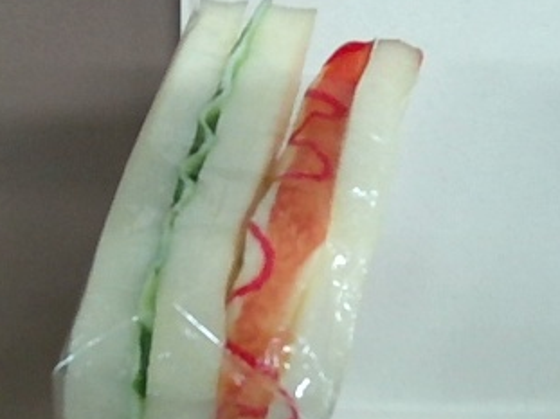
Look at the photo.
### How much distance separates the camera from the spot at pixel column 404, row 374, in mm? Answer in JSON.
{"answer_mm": 321}

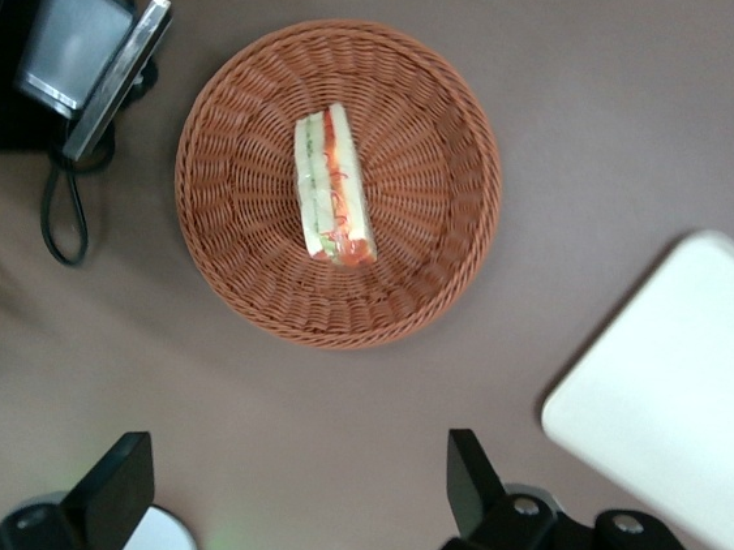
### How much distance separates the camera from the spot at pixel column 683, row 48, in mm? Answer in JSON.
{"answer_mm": 464}

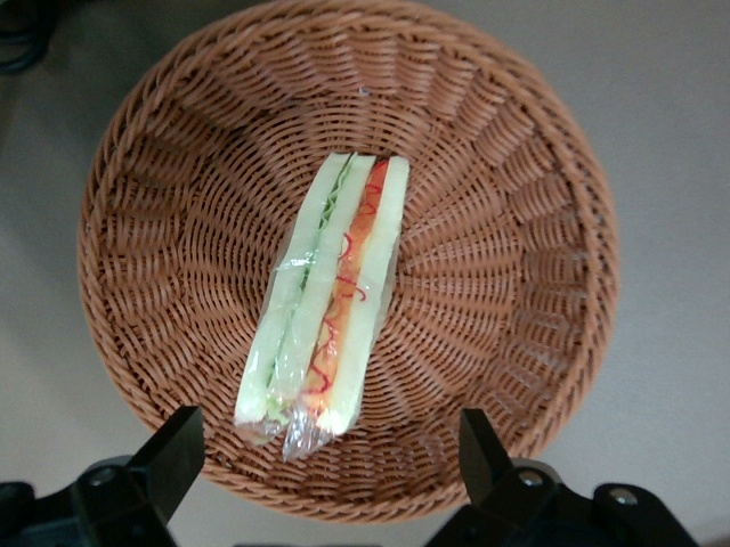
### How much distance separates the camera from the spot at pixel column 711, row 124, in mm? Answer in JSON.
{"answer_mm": 256}

